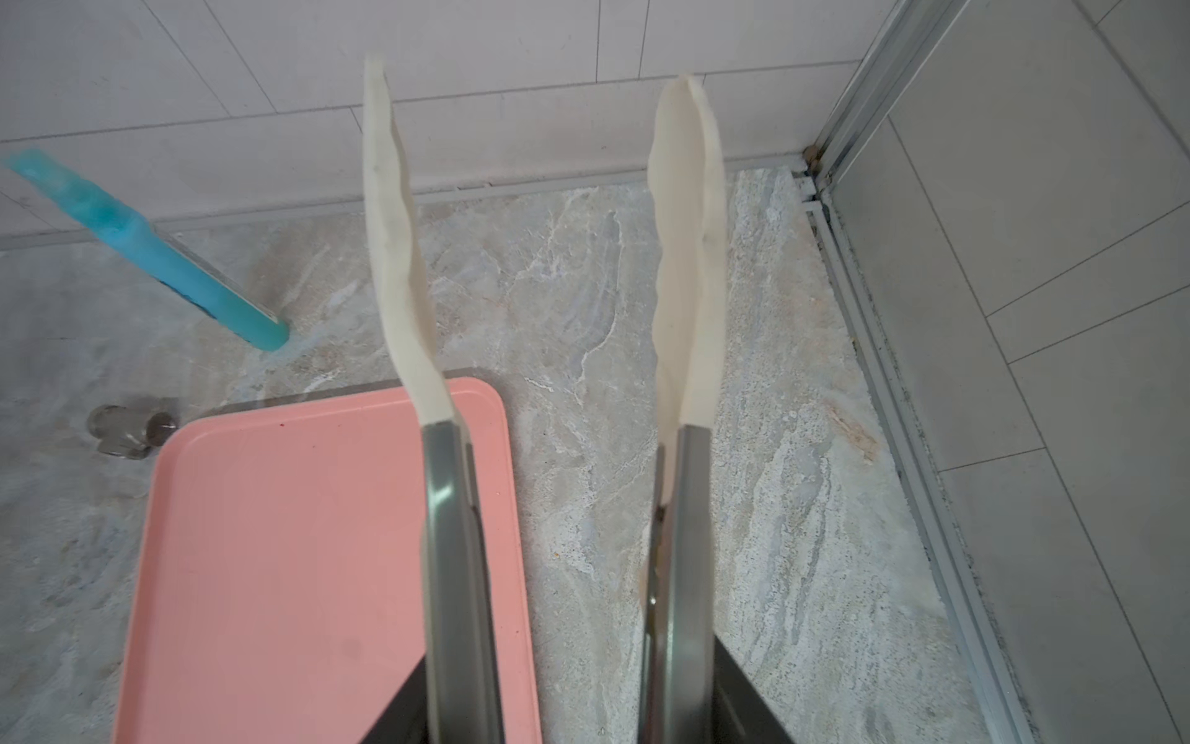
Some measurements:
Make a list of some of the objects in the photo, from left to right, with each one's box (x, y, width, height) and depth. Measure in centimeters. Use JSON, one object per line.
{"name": "turquoise plastic tube", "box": [6, 149, 283, 202], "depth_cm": 23.7}
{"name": "small metal object", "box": [87, 405, 90, 54], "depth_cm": 31.7}
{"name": "pink tray", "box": [113, 378, 428, 366], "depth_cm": 29.8}

